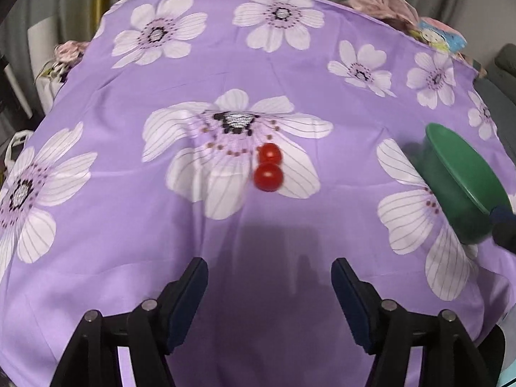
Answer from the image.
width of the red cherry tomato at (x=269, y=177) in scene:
0.028 m.
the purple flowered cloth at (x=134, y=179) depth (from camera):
0.184 m.
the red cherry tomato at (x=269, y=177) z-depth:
0.200 m.
